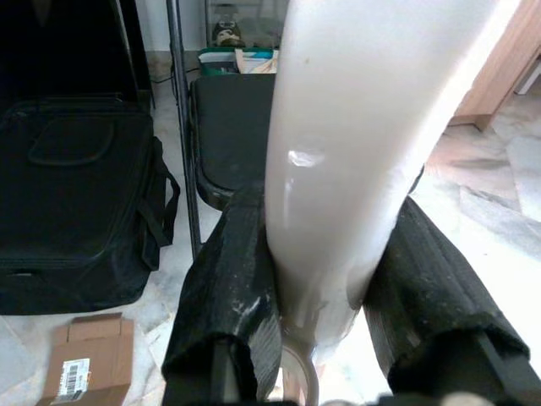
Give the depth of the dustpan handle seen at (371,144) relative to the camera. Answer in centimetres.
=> 6.8cm
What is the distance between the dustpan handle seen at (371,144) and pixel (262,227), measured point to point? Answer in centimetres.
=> 2.7cm
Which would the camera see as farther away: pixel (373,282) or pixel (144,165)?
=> Pixel (144,165)
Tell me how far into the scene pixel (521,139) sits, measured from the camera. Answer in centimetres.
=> 130.4cm
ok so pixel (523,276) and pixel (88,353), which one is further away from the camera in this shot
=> Pixel (523,276)
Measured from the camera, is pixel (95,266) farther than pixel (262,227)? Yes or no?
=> Yes
